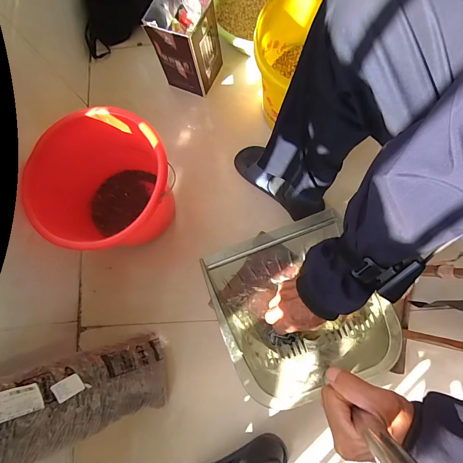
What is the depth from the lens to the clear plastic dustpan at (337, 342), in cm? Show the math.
Edge pixels: (254, 237), (315, 399)
Actual size across the view: about 28.6 cm
Size in pixels = sqrt((315 - 254)^2 + (399 - 237)^2) = 173 px
Focal length: about 320 px
Distance from the camera = focal length * actual size / size in pixels = 320 * 28.6 / 173 = 52.9 cm
